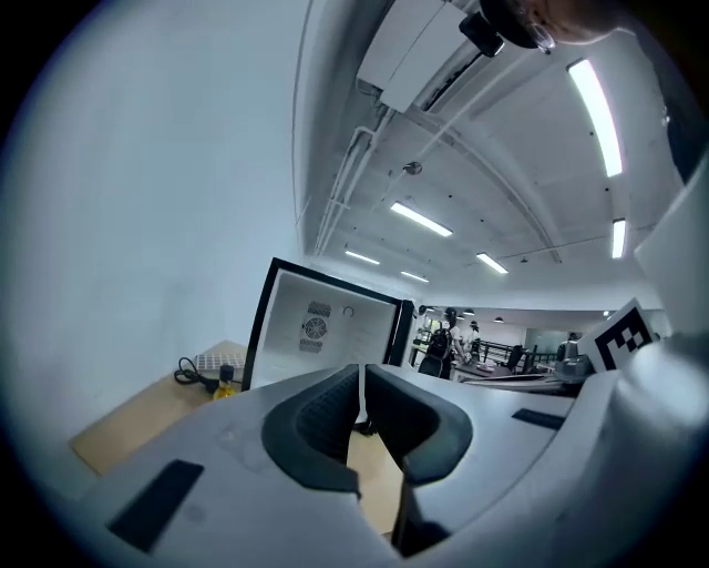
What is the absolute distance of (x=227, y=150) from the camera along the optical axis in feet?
1.23

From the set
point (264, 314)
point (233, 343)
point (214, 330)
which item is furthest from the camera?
point (233, 343)

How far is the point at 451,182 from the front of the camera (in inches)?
83.95

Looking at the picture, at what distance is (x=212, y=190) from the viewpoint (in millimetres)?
399

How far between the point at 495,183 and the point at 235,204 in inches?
117.01

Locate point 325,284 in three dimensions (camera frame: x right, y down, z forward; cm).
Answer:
(-7.6, 0.4, 40.8)

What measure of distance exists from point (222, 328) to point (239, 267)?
355 mm

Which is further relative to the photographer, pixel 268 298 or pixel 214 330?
pixel 214 330

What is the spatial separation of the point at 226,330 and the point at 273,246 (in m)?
0.82

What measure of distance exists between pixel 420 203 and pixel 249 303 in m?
3.06

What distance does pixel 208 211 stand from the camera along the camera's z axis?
425 mm

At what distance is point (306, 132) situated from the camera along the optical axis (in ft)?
3.08

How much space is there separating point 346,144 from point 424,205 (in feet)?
5.75

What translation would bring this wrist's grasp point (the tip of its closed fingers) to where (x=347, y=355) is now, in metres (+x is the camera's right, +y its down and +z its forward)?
(-0.043, 0.240, 0.534)

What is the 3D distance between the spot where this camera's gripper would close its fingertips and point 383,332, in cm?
42.3

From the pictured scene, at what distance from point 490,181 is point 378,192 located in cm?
184.2

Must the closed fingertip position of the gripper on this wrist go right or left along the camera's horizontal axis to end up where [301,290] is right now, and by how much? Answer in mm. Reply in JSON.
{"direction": "left", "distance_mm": 197}

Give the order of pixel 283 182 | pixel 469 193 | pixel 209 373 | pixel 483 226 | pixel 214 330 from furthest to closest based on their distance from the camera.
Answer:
pixel 483 226, pixel 469 193, pixel 283 182, pixel 214 330, pixel 209 373

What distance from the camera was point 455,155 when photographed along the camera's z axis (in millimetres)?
1685

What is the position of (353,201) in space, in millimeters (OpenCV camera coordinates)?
(-39, -1674, 3223)

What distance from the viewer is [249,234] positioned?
0.83 meters

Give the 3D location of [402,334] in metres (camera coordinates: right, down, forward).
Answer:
(0.141, 0.155, 0.480)

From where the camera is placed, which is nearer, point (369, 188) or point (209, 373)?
point (209, 373)

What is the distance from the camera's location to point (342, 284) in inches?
16.88

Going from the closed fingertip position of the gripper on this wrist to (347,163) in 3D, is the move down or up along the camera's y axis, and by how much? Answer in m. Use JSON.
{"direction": "up", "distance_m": 1.328}

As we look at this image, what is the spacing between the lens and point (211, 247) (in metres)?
0.51

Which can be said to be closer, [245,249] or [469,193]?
[245,249]
